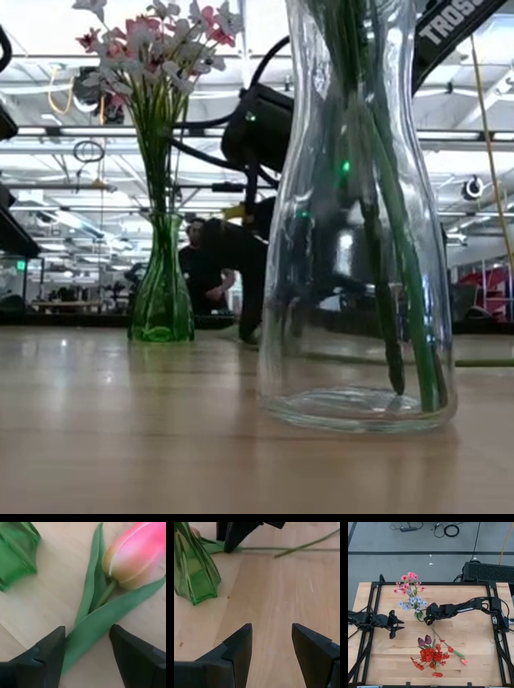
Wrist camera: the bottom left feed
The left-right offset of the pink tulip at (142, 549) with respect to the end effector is 1.1 inches right.
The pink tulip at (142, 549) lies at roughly 3.4 inches from the camera.
